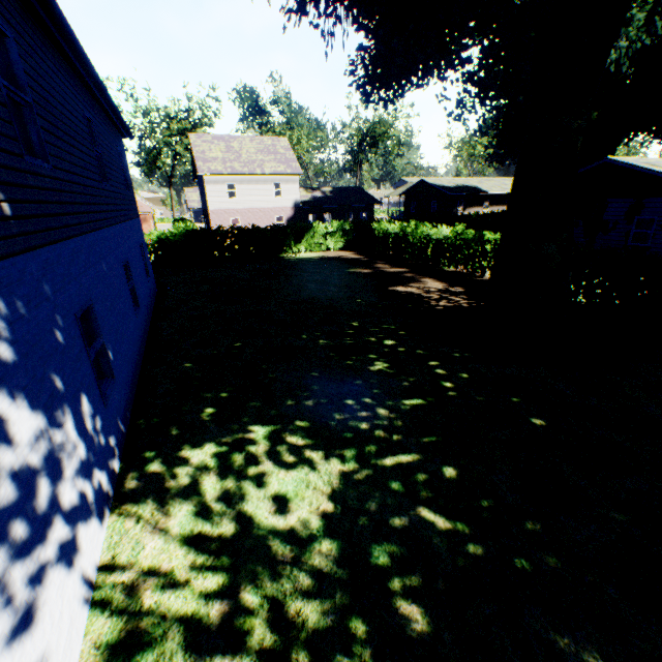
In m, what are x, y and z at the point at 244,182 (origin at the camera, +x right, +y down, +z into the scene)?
(-9.30, -15.99, 35.66)

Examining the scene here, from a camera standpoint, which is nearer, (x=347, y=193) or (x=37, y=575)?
(x=37, y=575)

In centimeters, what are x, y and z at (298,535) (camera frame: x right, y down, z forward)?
(-41, 259, 420)

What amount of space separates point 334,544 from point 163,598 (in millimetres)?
1928

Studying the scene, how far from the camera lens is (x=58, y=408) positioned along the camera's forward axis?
364 cm

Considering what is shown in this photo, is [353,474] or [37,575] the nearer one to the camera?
[37,575]

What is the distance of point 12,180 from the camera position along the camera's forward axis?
3.57 meters

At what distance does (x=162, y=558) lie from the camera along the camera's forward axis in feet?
13.0

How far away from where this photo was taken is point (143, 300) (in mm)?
11414

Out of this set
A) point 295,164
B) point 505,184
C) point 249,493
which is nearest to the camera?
point 249,493

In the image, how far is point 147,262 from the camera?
14820 millimetres

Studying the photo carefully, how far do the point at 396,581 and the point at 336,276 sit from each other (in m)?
16.0

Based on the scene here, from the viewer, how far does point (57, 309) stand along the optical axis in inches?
161

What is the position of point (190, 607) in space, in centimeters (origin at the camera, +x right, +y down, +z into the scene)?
(-147, 290, 347)

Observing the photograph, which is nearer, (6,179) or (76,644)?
(76,644)

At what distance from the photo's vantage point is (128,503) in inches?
186

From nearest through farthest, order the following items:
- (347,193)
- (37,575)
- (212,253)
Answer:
(37,575) < (212,253) < (347,193)

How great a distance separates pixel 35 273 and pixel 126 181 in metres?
11.9

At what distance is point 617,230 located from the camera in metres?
19.7

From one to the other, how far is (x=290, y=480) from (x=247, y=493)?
0.64m

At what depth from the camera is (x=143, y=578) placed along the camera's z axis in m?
3.76

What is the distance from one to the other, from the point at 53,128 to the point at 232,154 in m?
35.6

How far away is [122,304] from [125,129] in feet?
30.1
